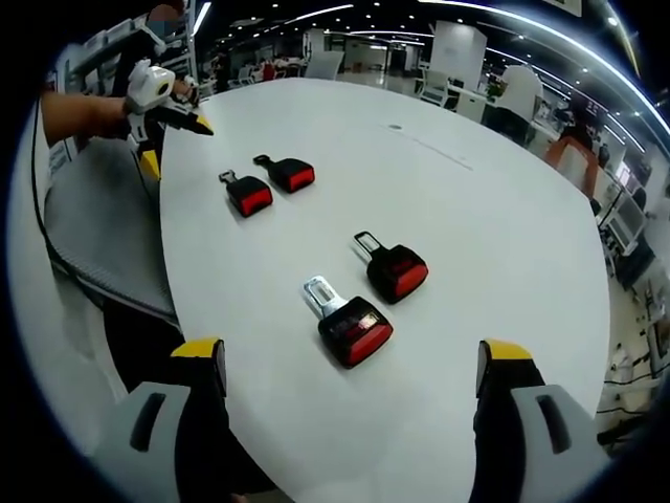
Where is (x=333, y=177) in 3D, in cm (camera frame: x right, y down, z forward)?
(-1.3, -13.1, 37.6)

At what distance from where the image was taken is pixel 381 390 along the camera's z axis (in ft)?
0.532

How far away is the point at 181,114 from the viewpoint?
0.824 ft

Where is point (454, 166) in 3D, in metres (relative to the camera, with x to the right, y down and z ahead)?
(0.285, -0.214, 0.474)

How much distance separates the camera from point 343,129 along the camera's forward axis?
1.819ft

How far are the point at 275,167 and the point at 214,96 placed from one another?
138.1 cm

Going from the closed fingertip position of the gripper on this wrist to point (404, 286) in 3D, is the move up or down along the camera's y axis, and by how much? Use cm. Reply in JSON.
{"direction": "up", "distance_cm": 2.8}

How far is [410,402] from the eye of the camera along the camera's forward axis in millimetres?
153

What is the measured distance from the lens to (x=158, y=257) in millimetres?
246

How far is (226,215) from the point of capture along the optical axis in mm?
301

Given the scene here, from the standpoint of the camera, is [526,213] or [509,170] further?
[509,170]

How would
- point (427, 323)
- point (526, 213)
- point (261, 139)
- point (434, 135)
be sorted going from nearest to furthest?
1. point (427, 323)
2. point (526, 213)
3. point (261, 139)
4. point (434, 135)

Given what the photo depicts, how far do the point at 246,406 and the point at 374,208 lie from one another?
0.974ft

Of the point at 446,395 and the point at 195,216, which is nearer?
the point at 446,395

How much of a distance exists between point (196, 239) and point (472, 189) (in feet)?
1.695

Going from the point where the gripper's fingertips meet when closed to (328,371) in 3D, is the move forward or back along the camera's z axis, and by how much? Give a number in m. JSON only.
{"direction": "forward", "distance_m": 0.048}

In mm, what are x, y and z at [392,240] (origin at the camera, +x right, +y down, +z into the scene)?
(66, -15, 281)

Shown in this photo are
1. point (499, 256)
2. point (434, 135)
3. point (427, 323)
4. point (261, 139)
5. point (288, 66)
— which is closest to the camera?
point (427, 323)

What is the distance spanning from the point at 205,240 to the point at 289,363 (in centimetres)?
20.1

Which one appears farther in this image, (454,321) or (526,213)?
(526,213)

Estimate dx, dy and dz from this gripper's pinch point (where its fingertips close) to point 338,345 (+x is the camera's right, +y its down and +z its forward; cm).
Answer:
(-0.6, 1.4, 4.5)

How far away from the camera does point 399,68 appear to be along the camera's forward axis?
3.102 m

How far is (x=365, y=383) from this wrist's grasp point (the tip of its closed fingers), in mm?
68

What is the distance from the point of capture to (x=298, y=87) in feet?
3.379

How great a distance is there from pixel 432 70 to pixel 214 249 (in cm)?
369.0

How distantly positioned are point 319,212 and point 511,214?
38.7 centimetres

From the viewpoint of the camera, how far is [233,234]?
27.5 centimetres
